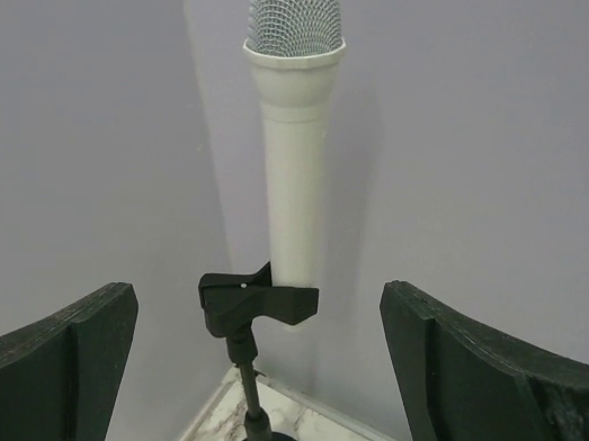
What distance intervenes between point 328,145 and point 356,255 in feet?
0.38

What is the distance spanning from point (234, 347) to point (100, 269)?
0.14 m

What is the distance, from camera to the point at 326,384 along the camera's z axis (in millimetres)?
584

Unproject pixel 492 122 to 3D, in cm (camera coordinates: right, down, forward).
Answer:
(12.9, -6.4, 29.5)

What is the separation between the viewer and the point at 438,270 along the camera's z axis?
0.38 meters

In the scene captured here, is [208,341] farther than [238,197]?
Yes

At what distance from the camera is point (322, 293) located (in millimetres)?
483

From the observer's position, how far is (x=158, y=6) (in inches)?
13.45

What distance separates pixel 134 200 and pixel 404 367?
0.31 meters

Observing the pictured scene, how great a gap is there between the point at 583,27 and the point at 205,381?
527mm

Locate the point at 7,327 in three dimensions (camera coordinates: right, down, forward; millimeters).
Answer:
(-204, 76, 300)

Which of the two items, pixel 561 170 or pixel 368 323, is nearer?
pixel 561 170

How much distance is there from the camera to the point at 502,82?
10.97 inches

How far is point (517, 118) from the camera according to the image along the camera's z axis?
0.29 metres

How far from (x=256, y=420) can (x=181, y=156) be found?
0.827 feet

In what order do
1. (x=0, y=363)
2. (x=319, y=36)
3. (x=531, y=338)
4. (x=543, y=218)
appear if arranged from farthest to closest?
(x=531, y=338) > (x=543, y=218) > (x=319, y=36) > (x=0, y=363)

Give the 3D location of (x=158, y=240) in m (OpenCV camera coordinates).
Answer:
(-0.130, 0.019, 0.414)

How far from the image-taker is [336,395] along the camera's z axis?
0.59 metres

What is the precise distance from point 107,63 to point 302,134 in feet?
0.58

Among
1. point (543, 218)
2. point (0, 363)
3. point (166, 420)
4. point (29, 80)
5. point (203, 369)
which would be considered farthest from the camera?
point (203, 369)

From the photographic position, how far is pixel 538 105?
0.904 feet

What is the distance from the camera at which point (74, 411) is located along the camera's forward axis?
0.10m
